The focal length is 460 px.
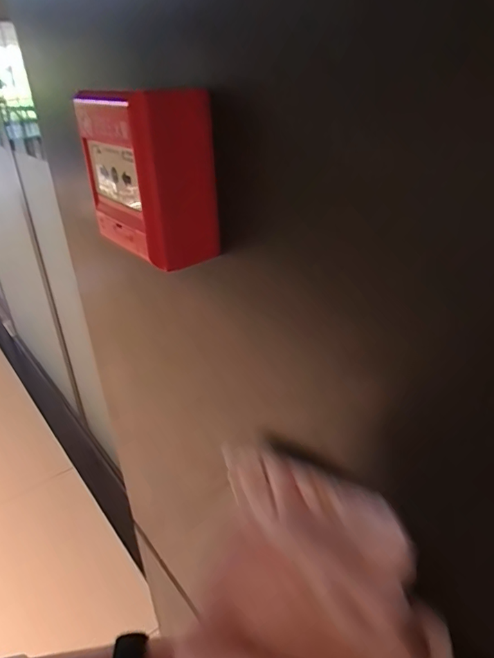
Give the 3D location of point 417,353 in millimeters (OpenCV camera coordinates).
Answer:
(216, 31, 586)

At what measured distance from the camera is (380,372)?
592 mm

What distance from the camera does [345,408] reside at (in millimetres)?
601

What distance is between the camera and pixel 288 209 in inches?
16.79

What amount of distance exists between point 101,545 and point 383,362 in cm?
191.1

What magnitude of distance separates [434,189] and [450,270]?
0.104m

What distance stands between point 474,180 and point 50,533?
2.127m

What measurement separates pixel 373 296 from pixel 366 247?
66mm

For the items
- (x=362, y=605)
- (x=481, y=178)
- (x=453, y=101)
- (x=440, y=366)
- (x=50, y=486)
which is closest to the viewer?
(x=362, y=605)

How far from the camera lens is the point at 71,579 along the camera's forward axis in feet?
6.587

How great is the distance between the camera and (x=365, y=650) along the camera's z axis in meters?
0.229

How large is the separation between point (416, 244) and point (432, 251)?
0.083 ft

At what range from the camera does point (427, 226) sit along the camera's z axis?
0.527 m

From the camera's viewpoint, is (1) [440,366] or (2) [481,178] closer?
(2) [481,178]

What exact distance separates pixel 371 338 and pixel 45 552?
1.991m

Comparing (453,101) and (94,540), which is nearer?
(453,101)

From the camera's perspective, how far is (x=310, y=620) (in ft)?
0.781

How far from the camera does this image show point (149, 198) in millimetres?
252

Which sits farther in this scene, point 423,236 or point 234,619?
point 423,236

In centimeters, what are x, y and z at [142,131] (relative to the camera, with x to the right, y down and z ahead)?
(-5.2, -9.9, 23.2)

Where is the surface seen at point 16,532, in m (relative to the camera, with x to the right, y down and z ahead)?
(-0.964, 0.851, 1.936)

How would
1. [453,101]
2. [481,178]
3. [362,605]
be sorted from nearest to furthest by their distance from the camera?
[362,605] < [453,101] < [481,178]

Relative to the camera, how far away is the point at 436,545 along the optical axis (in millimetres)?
597
